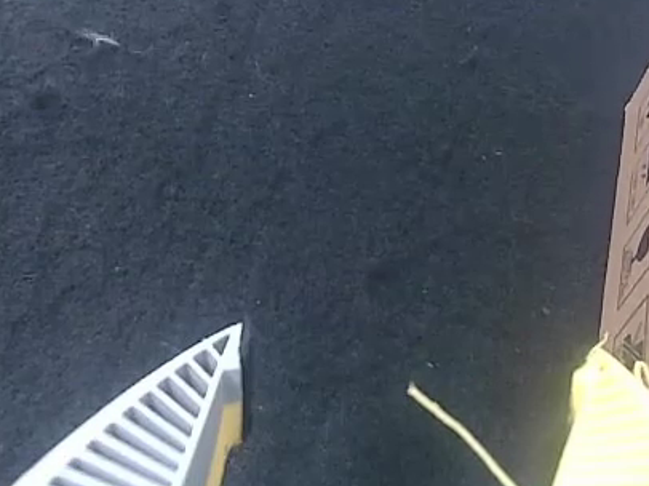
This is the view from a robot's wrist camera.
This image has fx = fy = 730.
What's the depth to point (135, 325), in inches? 8.2 inches.
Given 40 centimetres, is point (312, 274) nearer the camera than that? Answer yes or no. Yes.
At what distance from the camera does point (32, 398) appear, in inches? 7.6 inches.
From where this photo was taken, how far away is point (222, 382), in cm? 11.8 centimetres.
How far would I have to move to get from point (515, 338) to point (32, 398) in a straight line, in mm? 135 millimetres.
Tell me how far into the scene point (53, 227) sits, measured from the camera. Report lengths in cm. 22.3 centimetres.
